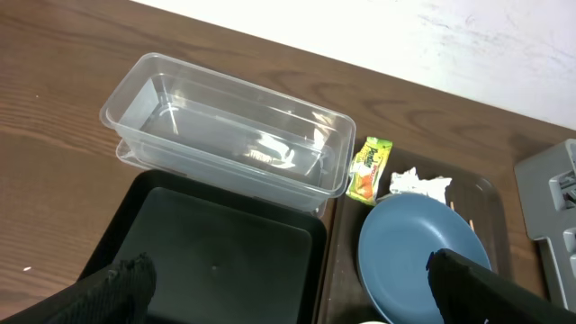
[request] From the camera's perspective, should a hand pushing the white tissue sideways toward the gripper start on its right or left side?
[reply] right
[request] Were the photo reflected across its vertical midline, where would the white tissue end up, left or right?
[reply] left
